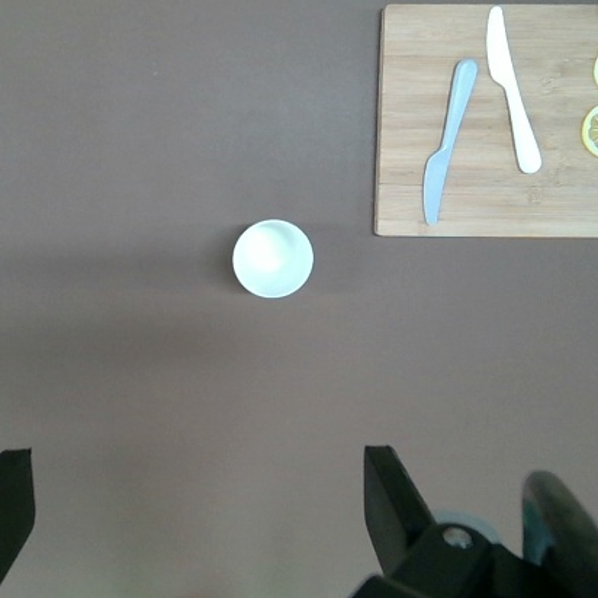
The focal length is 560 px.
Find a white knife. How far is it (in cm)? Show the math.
Position in the image: (498, 47)
Endpoints: (489, 17), (530, 172)
Span in pixels = √((530 - 489)² + (172 - 17)²) = 160 px
Actual span ≈ 16.7 cm
Depth = focal length × actual span / span in pixels = 560 × 16.7 / 160 = 58.5 cm
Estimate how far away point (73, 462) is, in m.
0.660
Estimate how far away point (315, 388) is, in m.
0.643
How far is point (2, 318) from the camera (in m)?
0.637
